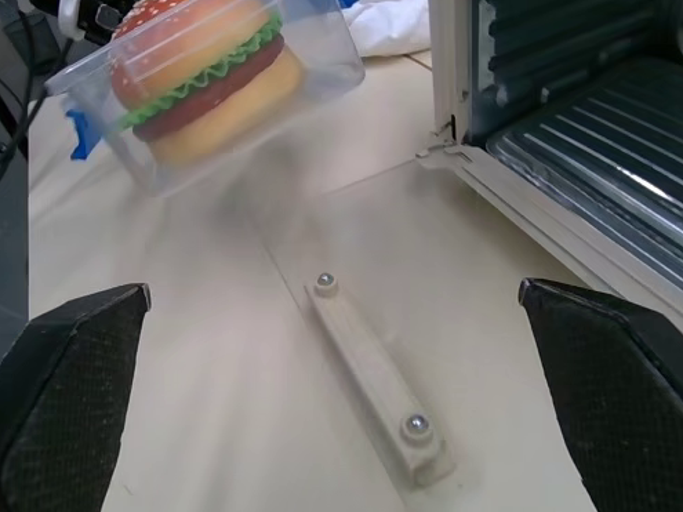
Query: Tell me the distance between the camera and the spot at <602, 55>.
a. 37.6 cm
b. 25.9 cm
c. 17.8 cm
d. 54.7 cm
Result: a
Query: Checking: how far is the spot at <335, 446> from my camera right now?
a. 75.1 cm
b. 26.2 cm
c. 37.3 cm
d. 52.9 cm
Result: b
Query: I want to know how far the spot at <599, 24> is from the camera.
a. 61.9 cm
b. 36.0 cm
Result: b
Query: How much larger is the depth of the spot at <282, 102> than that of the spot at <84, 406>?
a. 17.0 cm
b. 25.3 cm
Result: b
